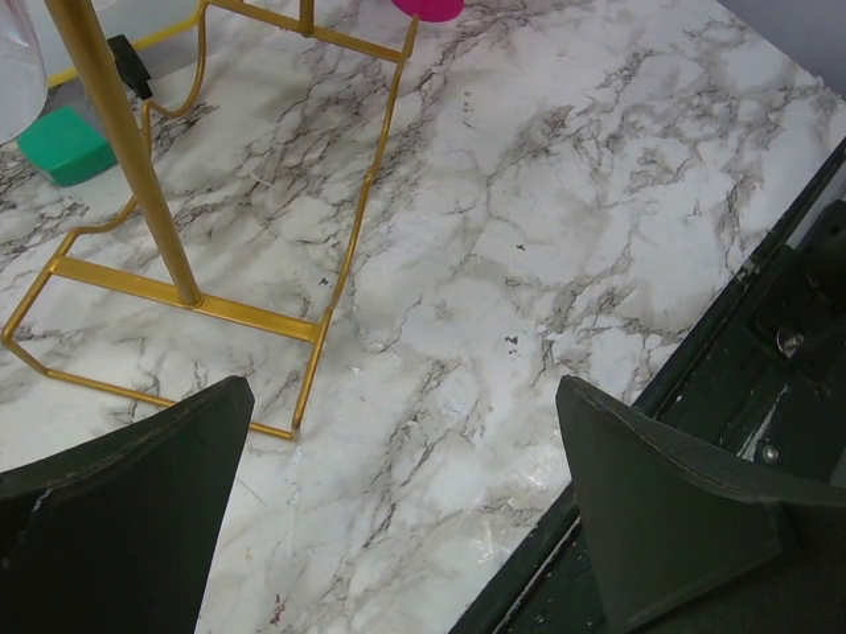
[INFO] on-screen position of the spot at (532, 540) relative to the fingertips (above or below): below
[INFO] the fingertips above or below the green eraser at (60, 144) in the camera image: below
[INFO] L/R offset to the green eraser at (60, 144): 0.233 m to the left
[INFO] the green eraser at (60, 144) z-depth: 0.335 m
